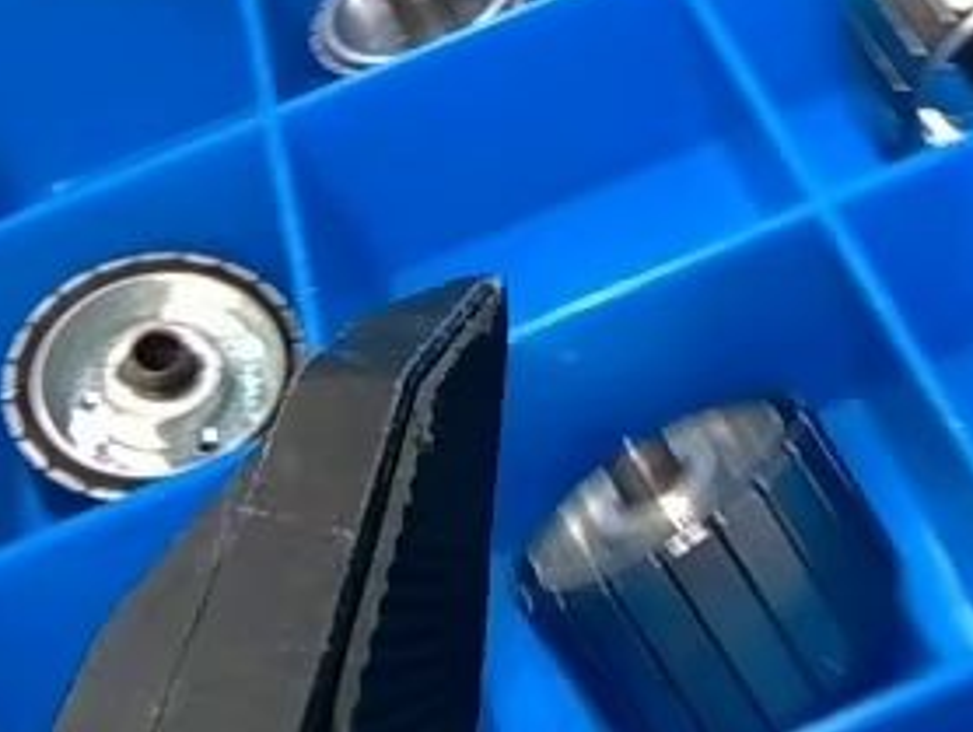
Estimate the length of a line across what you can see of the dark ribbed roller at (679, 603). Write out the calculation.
Physical span ≈ 3.4 cm
Endpoints: (569, 667), (863, 498)
Span in the image = √((863 - 569)² + (667 - 498)²) = 339 px
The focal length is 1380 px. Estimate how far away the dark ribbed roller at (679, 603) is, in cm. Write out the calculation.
Depth = focal length · physical span / span in the image = 1380 · 3.4 / 339 = 13.8 cm
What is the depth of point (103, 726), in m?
0.062
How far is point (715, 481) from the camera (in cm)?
13.5
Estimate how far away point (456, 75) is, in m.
0.168
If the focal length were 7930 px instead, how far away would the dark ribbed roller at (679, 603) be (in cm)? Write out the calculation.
Depth = focal length · physical span / span in the image = 7930 · 3.4 / 339 = 79.5 cm
